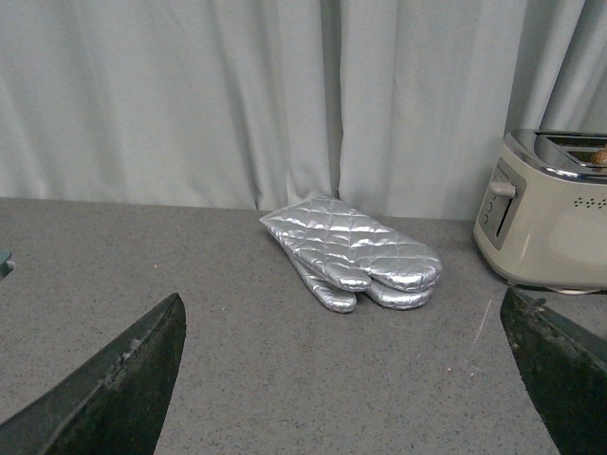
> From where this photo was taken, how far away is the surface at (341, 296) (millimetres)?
approximately 487 mm
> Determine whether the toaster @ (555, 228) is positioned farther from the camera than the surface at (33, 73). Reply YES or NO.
NO
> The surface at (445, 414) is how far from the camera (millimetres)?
approximately 372 mm
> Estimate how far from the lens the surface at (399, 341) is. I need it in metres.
approximately 0.45 m
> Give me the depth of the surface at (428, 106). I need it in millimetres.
approximately 583 mm
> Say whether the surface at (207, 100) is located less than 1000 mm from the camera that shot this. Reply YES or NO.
YES
